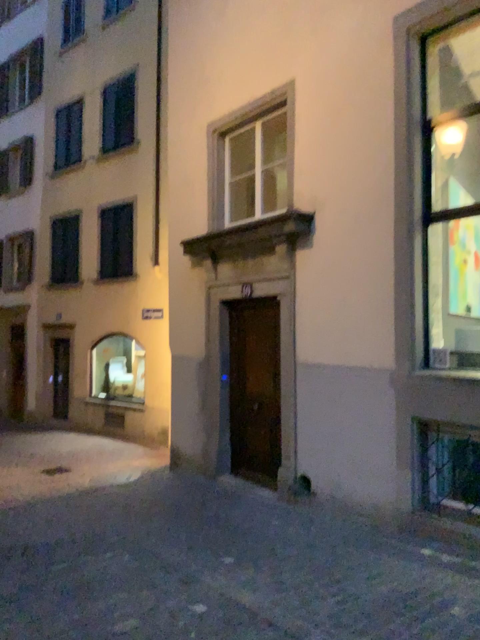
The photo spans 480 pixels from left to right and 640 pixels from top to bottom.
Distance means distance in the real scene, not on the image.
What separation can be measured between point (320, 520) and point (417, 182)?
309 cm

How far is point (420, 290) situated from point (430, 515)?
1.92 meters

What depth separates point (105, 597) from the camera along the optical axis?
333cm

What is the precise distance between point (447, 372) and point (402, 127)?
2.17 metres

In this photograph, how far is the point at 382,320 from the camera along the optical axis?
4.82 m

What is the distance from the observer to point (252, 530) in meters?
4.50

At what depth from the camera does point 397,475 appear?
4723mm

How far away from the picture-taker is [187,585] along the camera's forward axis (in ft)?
11.5

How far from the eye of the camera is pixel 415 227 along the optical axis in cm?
463

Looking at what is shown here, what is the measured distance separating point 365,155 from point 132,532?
13.0 feet

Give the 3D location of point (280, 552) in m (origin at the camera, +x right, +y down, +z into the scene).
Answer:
(0.31, 1.80, 4.00)

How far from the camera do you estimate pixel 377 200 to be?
16.0ft

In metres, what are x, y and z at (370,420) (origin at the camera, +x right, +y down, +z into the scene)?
(1.21, 0.98, 4.88)

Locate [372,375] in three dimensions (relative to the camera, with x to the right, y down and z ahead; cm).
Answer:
(122, 57, 486)

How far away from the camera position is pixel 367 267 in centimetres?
492

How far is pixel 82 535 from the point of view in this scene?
452 centimetres

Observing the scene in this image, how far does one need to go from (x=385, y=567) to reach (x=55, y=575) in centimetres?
229
